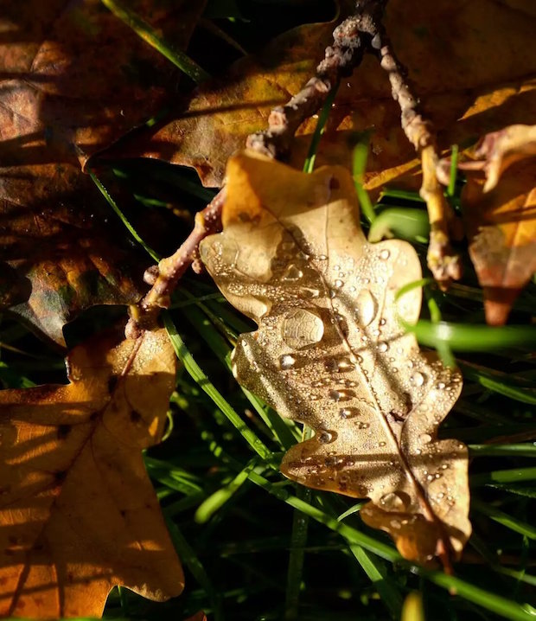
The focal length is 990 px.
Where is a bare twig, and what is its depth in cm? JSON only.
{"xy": [313, 88], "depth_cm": 18.1}
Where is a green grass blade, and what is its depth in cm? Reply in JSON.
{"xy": [213, 389], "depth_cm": 20.4}
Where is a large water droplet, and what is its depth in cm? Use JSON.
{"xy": [302, 329], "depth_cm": 18.5}
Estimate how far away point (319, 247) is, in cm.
17.9
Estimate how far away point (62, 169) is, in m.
0.199
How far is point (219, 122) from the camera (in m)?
0.192
